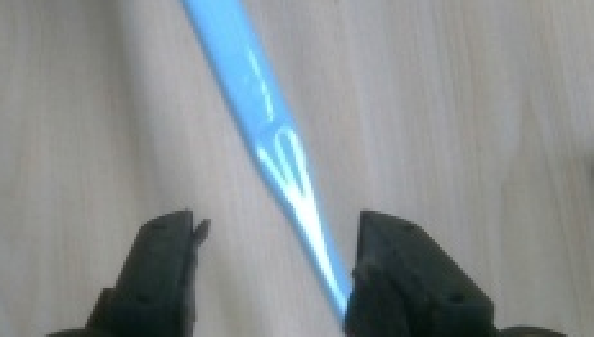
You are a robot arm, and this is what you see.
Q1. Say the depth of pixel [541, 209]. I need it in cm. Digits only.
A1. 23.3

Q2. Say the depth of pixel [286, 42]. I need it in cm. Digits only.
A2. 21.0

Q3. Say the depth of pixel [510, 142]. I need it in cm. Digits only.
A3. 23.1

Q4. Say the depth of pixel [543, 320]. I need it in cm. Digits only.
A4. 22.9

